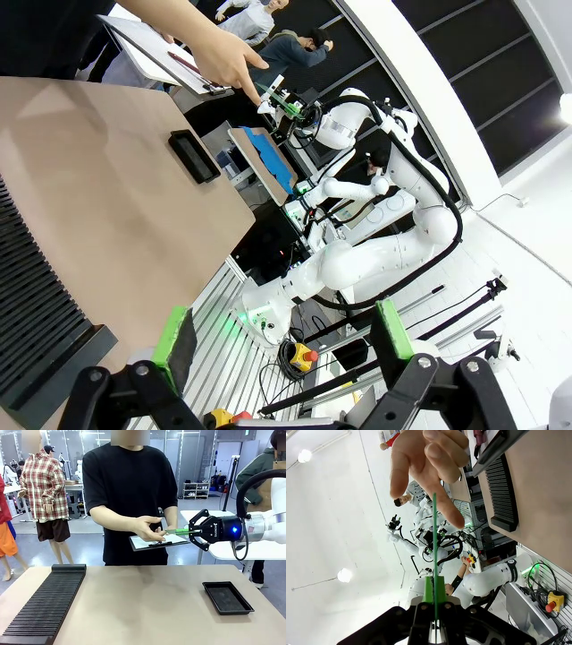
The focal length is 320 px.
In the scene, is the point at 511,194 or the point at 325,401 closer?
the point at 325,401

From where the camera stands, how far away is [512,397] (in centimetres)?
164.2

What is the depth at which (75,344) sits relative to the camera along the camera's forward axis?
0.317 m

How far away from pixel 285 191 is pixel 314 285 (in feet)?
4.627

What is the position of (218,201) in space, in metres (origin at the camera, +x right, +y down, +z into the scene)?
(-0.206, -0.056, 0.996)

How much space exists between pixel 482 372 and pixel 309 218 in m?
2.222

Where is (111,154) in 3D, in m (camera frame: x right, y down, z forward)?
(-0.382, -0.141, 0.634)

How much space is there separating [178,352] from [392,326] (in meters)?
0.089

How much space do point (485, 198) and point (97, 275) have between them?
5258 mm

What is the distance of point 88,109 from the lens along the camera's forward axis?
62.9 centimetres

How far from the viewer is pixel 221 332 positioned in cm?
87.2

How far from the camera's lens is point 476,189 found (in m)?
4.401

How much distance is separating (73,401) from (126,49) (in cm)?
134.1

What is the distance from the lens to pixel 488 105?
4099 mm

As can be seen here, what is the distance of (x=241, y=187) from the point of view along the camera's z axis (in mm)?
2202

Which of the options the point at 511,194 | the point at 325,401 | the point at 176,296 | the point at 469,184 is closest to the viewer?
the point at 176,296

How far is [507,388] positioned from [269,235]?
2104 mm

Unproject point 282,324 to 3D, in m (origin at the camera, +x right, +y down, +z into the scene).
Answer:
(-0.012, 0.344, 1.038)

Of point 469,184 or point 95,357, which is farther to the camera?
point 469,184

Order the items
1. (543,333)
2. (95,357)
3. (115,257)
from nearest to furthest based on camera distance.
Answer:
(95,357), (115,257), (543,333)

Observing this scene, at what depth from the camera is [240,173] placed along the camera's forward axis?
2.051 metres

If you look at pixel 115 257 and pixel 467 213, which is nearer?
pixel 115 257

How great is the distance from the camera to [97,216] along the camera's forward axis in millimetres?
510
